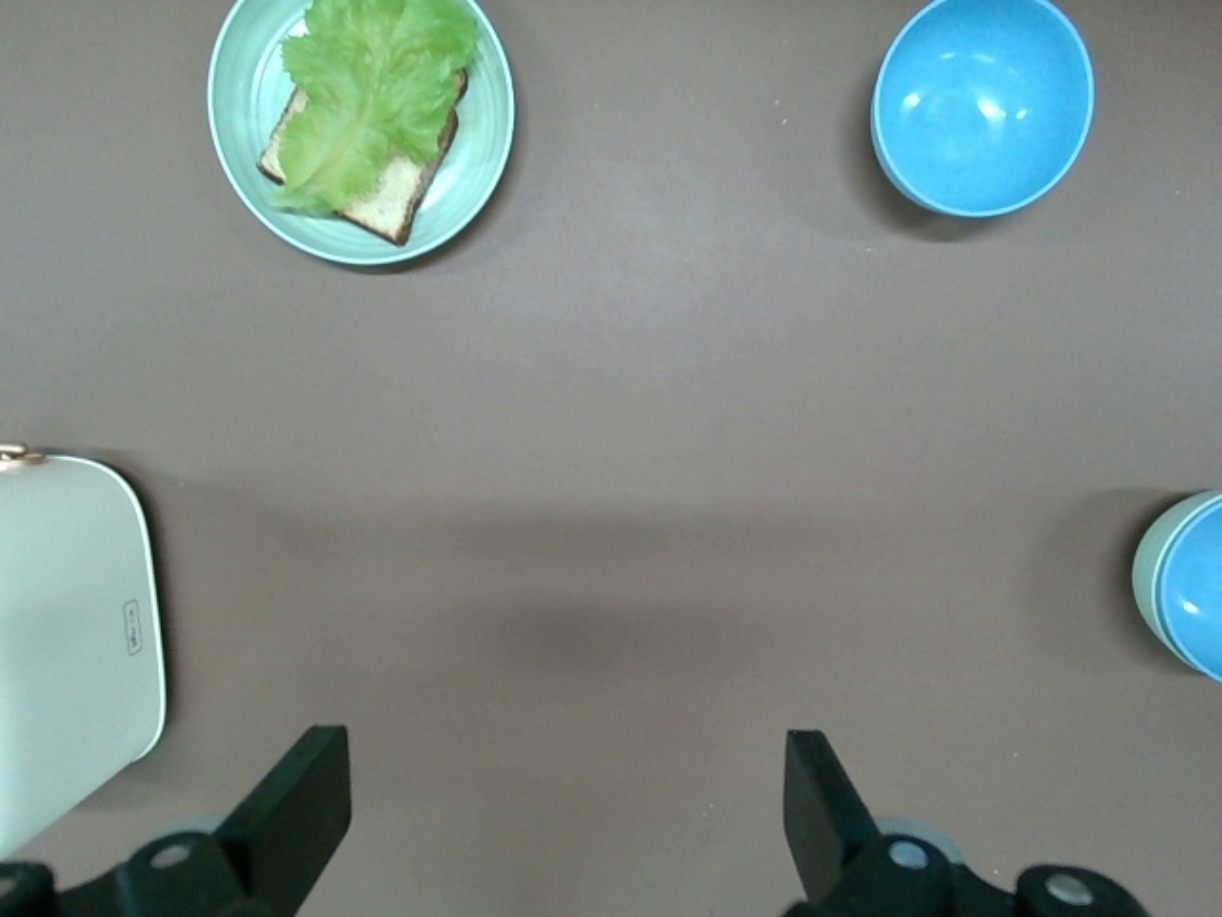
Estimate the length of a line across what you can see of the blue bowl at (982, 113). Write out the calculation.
Physical span ≈ 13.3 cm
Opposite edges: (873, 108), (1093, 108)
Span in pixels = 1093 − 873 = 220 px
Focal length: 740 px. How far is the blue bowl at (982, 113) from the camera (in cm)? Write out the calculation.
Depth = focal length × physical span / span in pixels = 740 × 13.3 / 220 = 44.7 cm
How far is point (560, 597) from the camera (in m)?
0.545
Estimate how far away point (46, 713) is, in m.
0.434
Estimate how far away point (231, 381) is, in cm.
52.5
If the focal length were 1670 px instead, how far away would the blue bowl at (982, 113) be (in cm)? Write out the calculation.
Depth = focal length × physical span / span in pixels = 1670 × 13.3 / 220 = 101.0 cm
